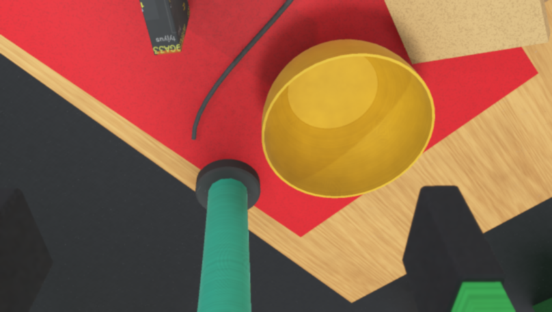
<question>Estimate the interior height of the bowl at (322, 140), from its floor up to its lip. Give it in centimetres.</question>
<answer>~9.3cm</answer>
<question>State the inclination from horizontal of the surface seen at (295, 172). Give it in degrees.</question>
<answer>~82 deg</answer>
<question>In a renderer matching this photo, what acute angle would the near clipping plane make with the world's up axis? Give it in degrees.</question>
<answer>~52 deg</answer>
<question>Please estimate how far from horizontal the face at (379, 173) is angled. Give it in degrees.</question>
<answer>~85 deg</answer>
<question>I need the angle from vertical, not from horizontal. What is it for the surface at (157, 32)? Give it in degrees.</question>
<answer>~90 deg</answer>
